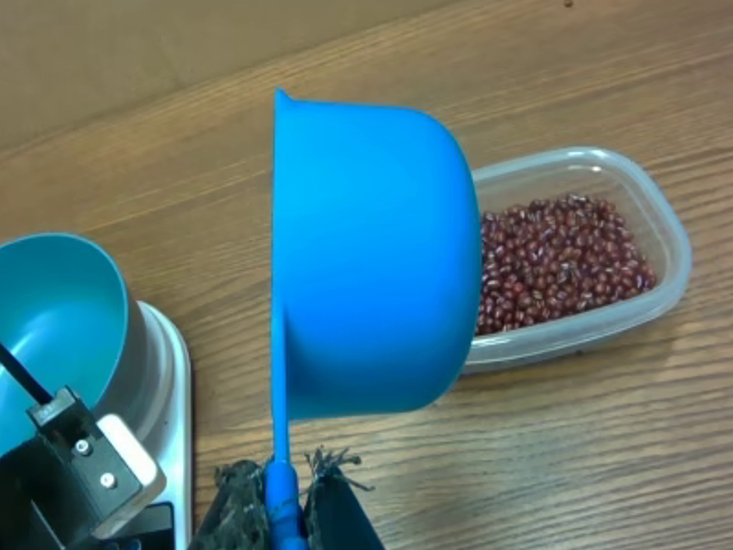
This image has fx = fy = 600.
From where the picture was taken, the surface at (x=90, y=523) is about 0.24 metres away.
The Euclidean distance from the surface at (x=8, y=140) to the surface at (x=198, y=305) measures 0.34 metres.
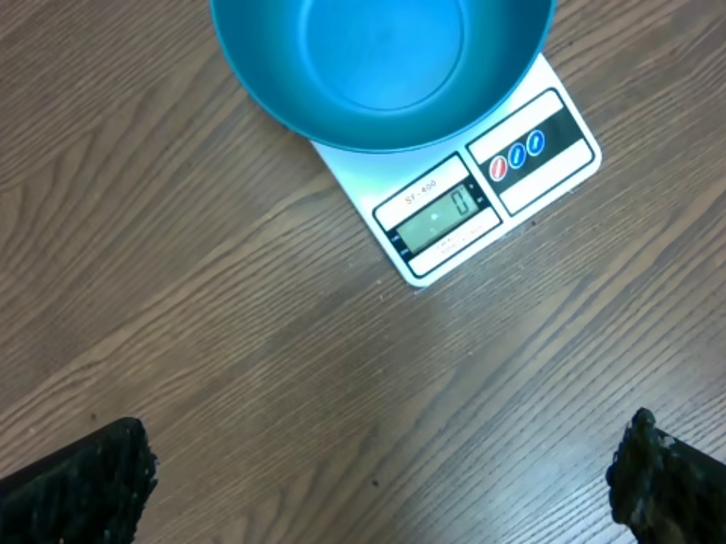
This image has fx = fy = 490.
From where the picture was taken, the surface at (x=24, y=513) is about 0.07 metres away.
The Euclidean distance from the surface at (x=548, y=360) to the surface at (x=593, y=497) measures 0.10 metres.
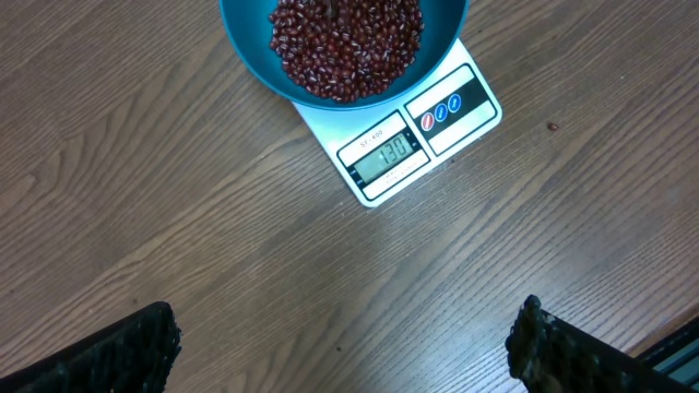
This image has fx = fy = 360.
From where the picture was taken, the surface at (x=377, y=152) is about 0.32 metres away.
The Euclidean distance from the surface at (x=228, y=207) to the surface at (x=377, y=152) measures 0.15 metres.
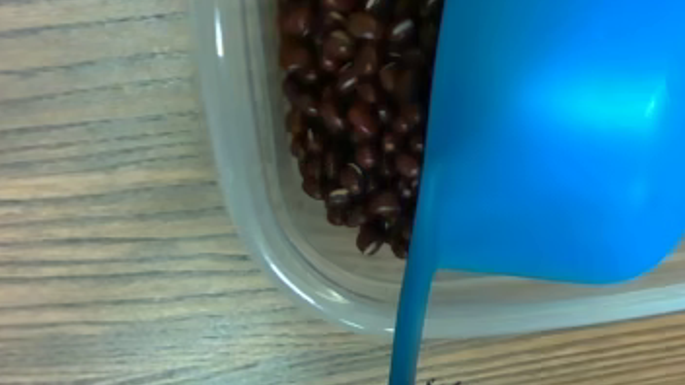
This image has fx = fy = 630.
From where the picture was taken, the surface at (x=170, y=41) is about 0.18 metres away.
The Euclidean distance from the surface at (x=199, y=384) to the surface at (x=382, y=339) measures 0.07 metres.
